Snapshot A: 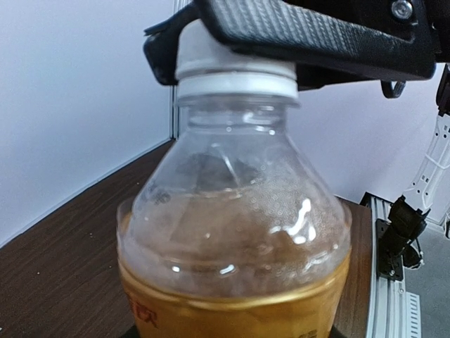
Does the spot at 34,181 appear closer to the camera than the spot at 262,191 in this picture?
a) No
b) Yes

a

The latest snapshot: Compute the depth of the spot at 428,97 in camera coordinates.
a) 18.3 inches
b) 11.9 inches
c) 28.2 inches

a

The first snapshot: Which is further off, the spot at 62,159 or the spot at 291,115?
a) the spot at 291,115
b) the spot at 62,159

a

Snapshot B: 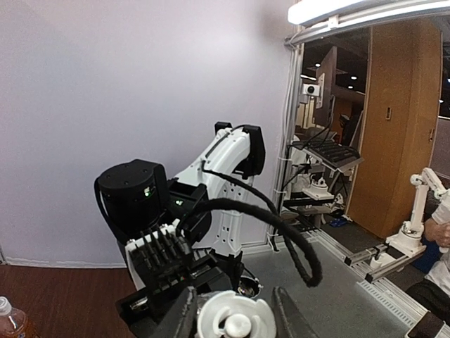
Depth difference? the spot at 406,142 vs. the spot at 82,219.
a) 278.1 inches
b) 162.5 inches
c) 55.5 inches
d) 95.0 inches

c

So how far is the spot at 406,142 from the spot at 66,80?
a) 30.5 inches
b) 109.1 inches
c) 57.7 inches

b

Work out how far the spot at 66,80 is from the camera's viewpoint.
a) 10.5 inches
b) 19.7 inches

b

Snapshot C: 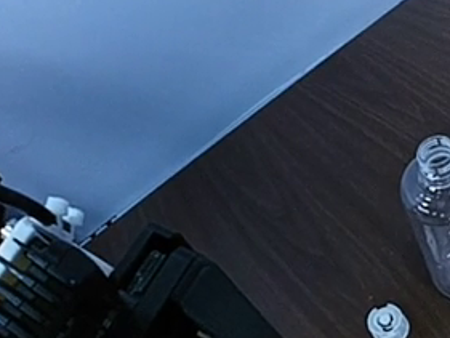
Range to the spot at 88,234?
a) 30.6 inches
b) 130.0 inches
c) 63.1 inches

a

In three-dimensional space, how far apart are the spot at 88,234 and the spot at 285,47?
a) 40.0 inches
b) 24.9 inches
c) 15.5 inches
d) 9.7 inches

c

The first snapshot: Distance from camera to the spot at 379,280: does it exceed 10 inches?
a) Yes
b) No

a

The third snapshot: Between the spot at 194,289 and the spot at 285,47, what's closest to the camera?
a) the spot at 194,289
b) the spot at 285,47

a

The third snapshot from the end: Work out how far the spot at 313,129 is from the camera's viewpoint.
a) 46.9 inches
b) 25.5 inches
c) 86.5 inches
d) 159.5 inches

b

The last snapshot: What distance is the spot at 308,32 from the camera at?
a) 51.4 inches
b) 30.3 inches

b

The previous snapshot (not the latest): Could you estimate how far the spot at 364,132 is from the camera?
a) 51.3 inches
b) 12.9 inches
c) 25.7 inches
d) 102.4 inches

d

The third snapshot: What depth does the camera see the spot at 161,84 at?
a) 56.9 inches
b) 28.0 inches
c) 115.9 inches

b

